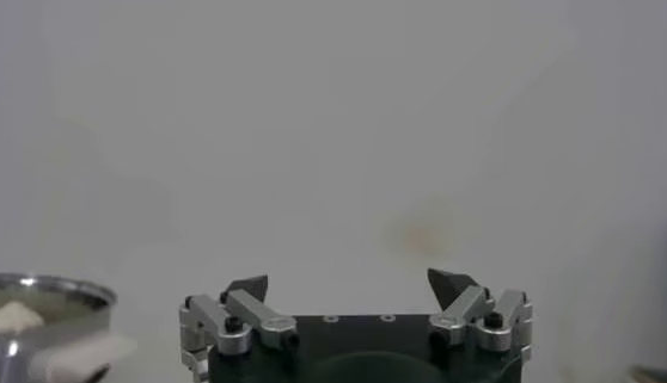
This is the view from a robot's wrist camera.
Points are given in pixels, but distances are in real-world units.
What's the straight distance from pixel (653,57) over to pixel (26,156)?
~104.4 centimetres
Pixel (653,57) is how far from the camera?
~58.2 centimetres
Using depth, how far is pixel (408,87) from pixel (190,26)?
~39.8 centimetres
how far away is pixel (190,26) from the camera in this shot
~69.0 centimetres
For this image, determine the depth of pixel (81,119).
~69.8 centimetres
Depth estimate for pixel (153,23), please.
~70.0 centimetres
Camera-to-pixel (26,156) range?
~69.8 centimetres
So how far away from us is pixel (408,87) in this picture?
~62.2 centimetres
